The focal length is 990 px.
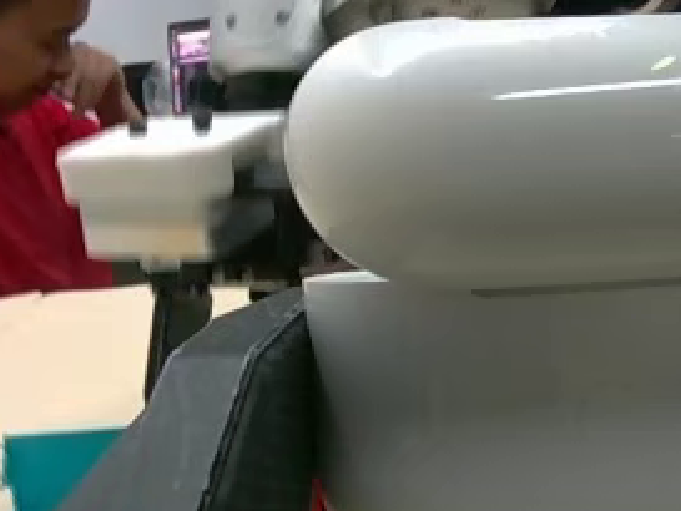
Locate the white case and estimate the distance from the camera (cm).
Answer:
[582,290], 8.5 cm

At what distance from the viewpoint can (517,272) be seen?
0.08 meters

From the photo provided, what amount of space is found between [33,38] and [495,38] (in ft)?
3.41

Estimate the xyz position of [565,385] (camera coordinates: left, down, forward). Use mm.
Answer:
(-20, 12, 86)

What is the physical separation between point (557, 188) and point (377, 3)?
23.6cm

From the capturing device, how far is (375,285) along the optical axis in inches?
3.50

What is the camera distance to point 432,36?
0.08 m

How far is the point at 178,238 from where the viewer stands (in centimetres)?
24.7

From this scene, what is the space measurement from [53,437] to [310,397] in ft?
1.16

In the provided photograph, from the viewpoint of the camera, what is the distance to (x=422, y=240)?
80 mm

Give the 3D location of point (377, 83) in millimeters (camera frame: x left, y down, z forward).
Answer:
(-3, -14, 78)

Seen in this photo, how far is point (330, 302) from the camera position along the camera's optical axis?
0.302ft

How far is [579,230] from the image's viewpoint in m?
0.08

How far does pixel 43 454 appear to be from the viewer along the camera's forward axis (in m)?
0.43
